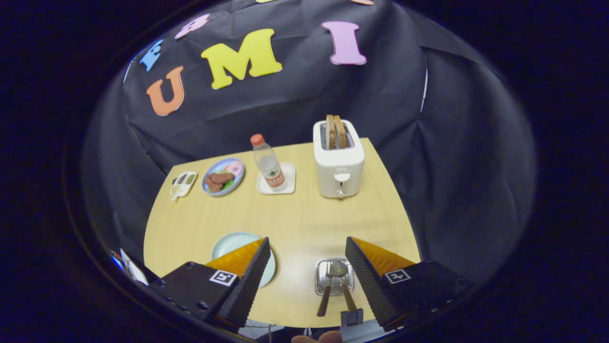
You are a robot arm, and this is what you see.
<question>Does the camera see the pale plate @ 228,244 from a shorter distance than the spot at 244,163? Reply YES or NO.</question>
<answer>YES</answer>
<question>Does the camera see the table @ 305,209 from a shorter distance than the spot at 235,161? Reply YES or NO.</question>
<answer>YES</answer>
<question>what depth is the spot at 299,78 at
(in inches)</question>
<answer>20.5 inches</answer>
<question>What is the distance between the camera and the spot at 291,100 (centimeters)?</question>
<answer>59.9 centimeters</answer>
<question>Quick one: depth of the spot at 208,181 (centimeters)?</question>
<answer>52.1 centimeters</answer>
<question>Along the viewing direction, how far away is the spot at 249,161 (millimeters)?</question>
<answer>630 millimeters</answer>
